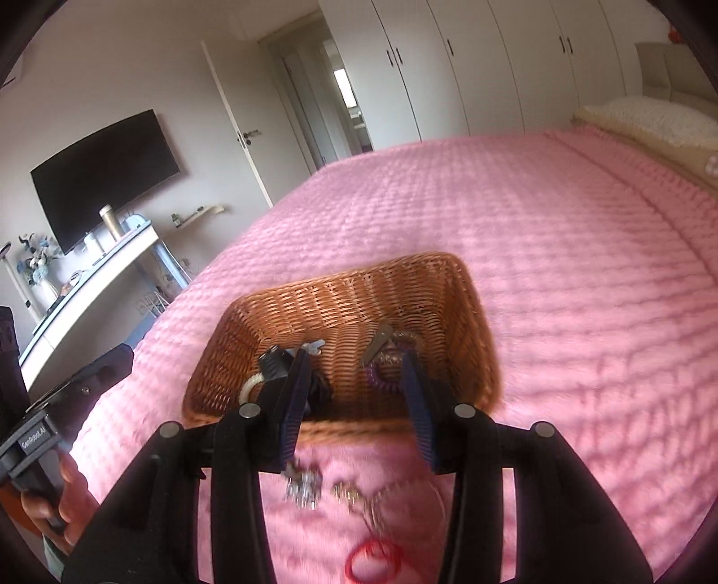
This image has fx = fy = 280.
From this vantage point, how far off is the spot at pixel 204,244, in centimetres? I'd say 175.8 centimetres.
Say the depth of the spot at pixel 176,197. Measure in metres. About 1.523 metres from the camera.
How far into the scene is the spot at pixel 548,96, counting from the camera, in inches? I'd estimate 46.1 inches.
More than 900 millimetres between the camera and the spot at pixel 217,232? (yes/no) yes
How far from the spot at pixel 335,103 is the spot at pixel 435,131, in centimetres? 238.5 centimetres or so.
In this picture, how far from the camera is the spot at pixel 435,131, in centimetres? It's 165.5 centimetres away.
